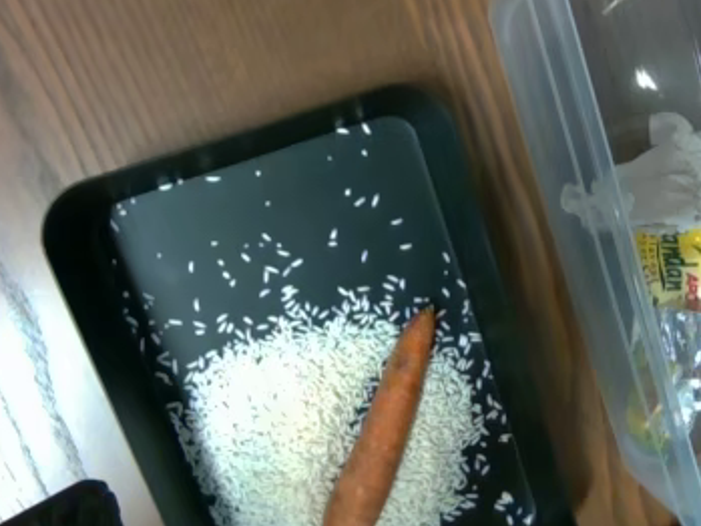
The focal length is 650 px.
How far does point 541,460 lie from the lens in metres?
0.357

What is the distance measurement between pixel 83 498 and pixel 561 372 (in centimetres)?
31.6

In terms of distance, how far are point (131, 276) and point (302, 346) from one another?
0.091 metres

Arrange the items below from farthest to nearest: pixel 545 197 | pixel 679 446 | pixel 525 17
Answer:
pixel 545 197 → pixel 525 17 → pixel 679 446

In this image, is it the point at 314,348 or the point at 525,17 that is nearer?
the point at 525,17

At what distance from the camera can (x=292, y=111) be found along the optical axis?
1.100 feet

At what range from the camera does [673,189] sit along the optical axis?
32.0cm

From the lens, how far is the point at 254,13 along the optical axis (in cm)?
32.9

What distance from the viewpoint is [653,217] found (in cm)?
32.6

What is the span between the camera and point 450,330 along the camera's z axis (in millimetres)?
350

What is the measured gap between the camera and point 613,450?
0.370 metres

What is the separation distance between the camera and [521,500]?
36.6 cm

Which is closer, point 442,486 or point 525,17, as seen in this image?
point 525,17

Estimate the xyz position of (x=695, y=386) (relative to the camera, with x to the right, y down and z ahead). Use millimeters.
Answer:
(202, 72, 359)

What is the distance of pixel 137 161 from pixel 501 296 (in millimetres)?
195

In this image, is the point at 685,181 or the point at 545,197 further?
the point at 545,197

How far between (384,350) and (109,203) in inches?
6.04

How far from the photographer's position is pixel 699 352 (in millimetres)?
353

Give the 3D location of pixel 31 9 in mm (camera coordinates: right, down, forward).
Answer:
(-146, -117, 321)

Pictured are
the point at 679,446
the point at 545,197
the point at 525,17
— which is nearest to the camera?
the point at 679,446

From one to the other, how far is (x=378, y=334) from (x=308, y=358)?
0.039 m

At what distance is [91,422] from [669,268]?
32.1 centimetres

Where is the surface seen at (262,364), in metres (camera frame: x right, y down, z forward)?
(-0.044, 0.053, 0.343)
